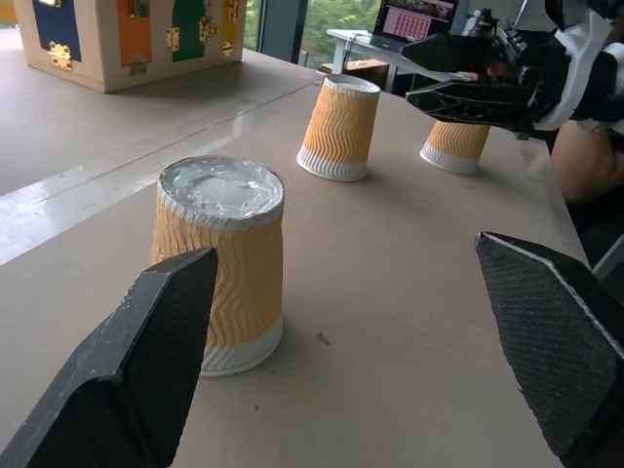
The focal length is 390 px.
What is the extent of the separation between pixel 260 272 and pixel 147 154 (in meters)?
0.226

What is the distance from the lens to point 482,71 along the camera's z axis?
296 millimetres

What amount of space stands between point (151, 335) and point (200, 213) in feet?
0.286

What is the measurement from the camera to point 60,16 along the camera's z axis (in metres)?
0.397

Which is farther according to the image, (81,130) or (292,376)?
(81,130)

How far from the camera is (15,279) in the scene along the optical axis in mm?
199

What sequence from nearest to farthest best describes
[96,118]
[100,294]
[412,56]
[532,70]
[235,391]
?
1. [235,391]
2. [100,294]
3. [532,70]
4. [412,56]
5. [96,118]

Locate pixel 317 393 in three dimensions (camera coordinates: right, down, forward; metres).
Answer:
(0.002, 0.075, 0.183)

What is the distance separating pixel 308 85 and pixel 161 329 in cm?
61.0

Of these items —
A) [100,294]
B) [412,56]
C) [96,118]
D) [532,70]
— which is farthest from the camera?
[96,118]

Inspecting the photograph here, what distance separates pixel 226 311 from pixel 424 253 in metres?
0.180

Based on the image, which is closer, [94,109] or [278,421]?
[278,421]

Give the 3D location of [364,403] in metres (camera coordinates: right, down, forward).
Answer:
(0.024, 0.080, 0.184)

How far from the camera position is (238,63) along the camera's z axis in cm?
63.9

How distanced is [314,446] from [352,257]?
13.8 cm

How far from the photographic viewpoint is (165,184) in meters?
0.155

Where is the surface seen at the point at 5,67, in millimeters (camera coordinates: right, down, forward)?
(-354, -194, 434)

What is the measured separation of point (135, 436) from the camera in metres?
0.061

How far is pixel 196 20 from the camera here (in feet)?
1.651

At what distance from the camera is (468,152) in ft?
1.419

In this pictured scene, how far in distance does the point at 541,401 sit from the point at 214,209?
0.121 meters

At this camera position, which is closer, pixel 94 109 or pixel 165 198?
pixel 165 198

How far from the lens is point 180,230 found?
0.494 feet
